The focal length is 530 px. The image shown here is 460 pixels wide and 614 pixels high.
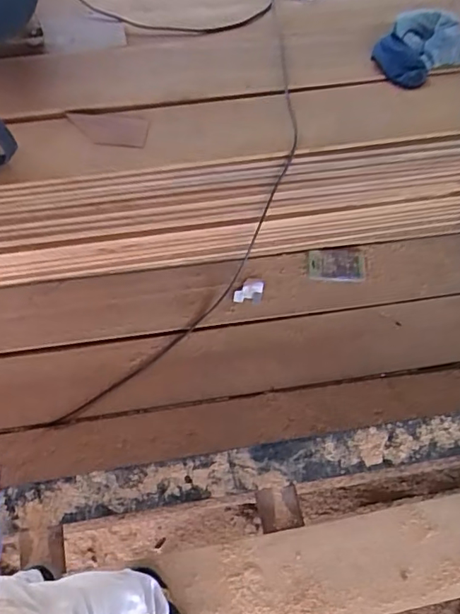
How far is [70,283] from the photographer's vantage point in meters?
1.47

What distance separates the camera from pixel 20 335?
1375 mm

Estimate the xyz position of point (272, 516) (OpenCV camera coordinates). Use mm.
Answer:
(93, 459, 1141)

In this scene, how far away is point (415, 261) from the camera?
1.57 meters

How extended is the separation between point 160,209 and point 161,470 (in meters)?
0.63

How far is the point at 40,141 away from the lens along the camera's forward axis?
1.30 meters

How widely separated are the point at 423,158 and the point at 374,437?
71.0 cm

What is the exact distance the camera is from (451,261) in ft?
5.24

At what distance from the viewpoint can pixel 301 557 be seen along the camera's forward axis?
3.524 feet

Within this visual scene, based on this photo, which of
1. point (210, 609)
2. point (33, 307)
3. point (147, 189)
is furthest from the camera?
point (33, 307)

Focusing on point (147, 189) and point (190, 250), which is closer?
point (147, 189)

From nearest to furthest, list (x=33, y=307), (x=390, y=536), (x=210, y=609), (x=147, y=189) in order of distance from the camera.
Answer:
(x=210, y=609) < (x=390, y=536) < (x=147, y=189) < (x=33, y=307)

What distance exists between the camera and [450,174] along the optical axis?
145.8 centimetres

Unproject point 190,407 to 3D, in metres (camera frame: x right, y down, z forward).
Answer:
(-0.100, 0.254, 1.328)

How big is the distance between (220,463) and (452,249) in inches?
37.92

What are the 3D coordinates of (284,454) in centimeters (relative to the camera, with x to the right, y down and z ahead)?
(12.2, 33.4, 118.9)

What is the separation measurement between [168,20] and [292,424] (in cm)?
116.8

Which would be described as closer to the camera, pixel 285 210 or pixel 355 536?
pixel 355 536

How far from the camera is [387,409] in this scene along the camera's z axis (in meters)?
1.38

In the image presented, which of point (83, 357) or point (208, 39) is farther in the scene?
point (208, 39)

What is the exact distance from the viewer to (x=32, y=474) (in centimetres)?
126.2

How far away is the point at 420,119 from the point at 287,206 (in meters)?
0.43

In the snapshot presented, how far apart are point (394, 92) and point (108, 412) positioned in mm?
1107
